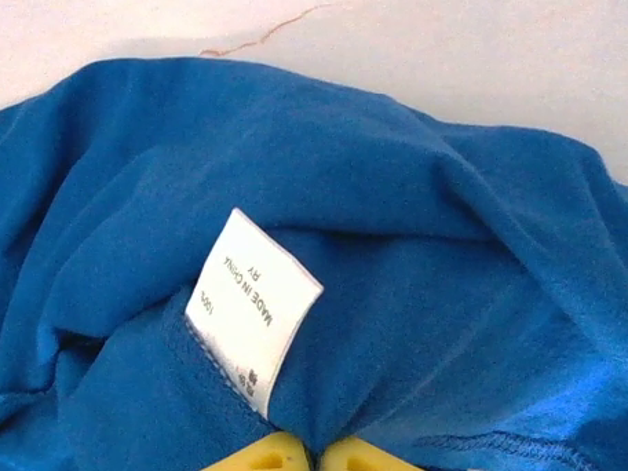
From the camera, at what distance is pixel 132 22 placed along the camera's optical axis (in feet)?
0.77

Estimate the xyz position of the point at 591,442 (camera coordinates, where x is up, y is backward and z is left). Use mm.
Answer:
(-60, -152, -80)

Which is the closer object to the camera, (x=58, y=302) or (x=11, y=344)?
(x=58, y=302)

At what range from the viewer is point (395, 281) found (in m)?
0.12

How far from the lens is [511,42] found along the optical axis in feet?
0.63

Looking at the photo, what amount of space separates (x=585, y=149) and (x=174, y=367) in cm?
12.5

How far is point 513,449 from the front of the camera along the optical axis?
15.6 cm

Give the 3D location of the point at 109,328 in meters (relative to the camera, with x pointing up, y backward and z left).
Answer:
(-0.029, -0.167, 0.064)

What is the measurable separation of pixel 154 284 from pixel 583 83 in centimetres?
15.4

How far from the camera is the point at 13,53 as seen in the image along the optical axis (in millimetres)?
254

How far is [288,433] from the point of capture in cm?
9.1

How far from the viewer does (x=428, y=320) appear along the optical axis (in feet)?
0.40

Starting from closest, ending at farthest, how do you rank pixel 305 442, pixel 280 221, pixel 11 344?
1. pixel 305 442
2. pixel 280 221
3. pixel 11 344

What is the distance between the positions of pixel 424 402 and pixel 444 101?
0.381 ft

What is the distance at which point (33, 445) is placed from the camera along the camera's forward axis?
0.20 metres

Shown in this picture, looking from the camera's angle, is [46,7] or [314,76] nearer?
[314,76]

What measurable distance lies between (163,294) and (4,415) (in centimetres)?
11.7

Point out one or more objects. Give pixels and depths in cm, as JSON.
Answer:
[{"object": "white label", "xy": [254, 303], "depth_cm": 10.8}]
